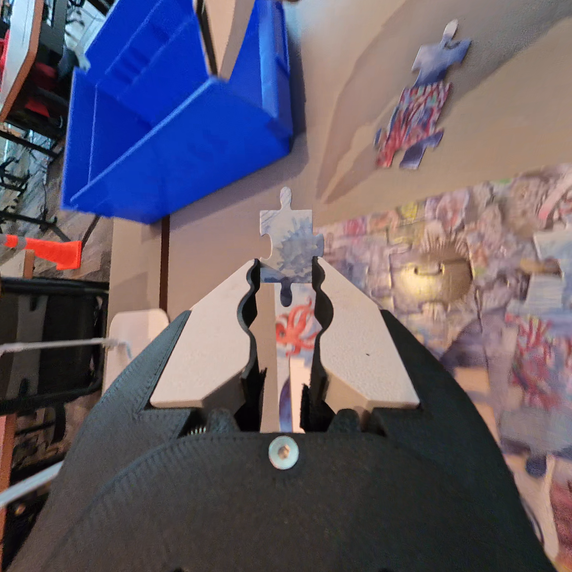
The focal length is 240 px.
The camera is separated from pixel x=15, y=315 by 93 centimetres.
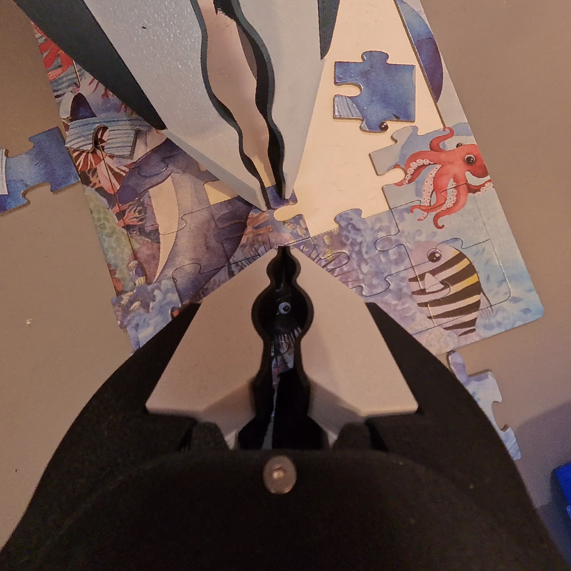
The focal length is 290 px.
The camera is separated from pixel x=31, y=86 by 16 centimetres.
